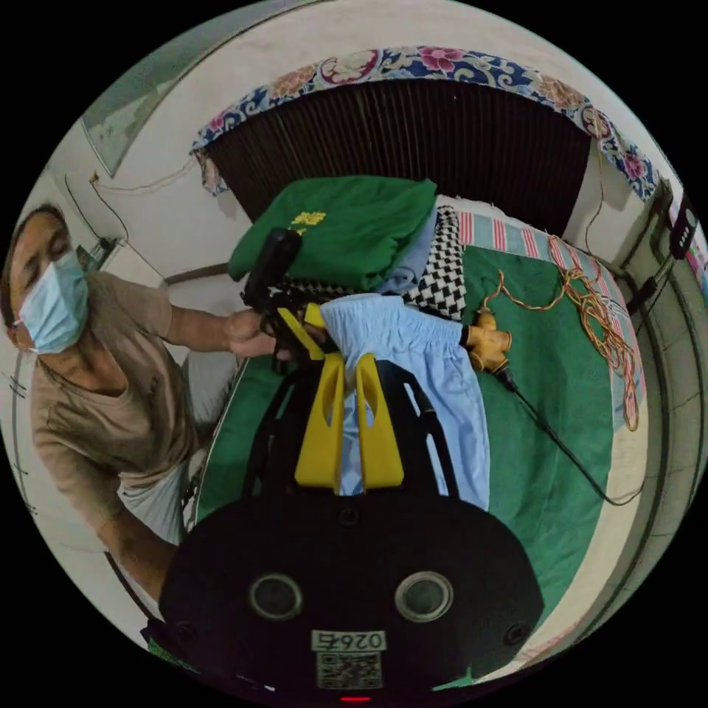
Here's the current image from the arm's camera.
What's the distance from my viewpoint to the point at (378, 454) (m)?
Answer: 0.068 metres.
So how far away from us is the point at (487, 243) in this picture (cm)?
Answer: 47.7 centimetres.
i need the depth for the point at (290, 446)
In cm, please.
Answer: 7.0 centimetres.
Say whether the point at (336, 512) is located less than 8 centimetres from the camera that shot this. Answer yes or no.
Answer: Yes.
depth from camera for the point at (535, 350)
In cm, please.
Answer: 34.8 centimetres.
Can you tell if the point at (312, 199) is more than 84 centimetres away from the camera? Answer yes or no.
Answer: No.
